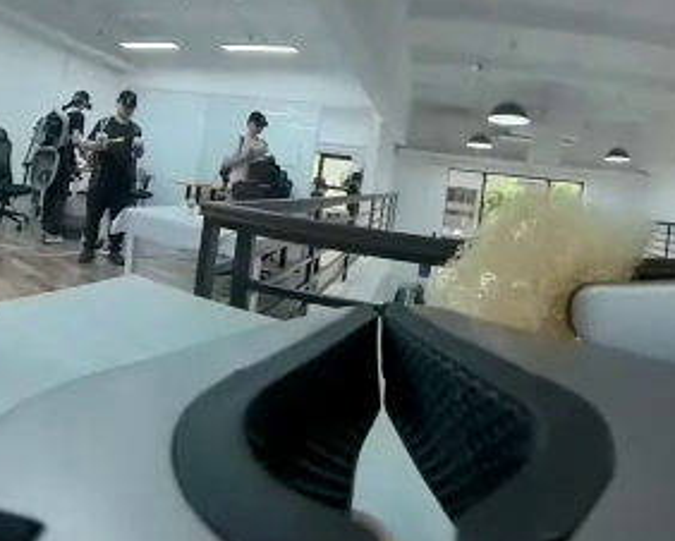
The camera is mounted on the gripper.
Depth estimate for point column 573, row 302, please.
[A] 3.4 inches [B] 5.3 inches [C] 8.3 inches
B
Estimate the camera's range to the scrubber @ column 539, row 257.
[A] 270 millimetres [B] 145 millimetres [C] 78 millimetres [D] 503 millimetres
B
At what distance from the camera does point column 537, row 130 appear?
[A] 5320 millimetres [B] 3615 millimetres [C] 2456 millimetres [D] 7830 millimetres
A
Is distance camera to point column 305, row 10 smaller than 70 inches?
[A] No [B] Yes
A
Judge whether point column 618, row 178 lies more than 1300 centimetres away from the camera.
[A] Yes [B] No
B
